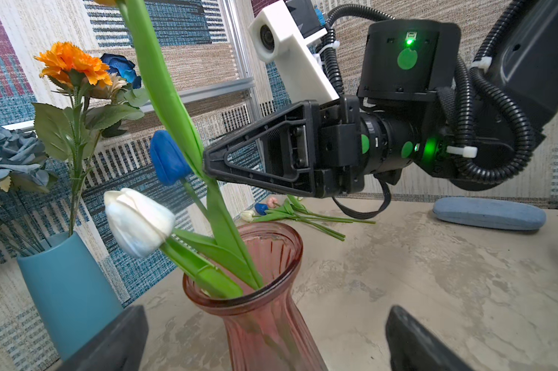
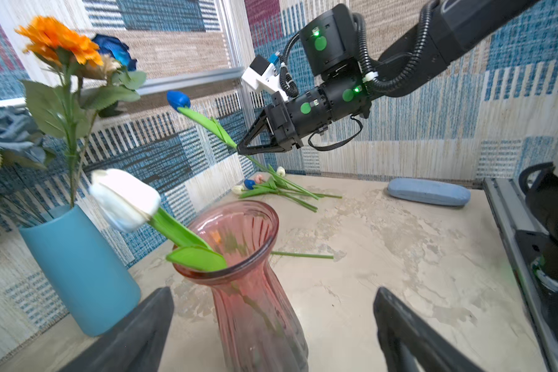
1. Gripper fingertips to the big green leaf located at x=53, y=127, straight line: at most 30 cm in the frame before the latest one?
No.
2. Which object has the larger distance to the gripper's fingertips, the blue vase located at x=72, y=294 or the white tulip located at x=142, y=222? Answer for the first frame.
The blue vase.
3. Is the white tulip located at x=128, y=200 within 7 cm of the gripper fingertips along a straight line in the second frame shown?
No.
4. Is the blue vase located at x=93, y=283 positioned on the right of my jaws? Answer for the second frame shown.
No.
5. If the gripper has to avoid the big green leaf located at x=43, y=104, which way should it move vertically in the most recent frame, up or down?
Down.
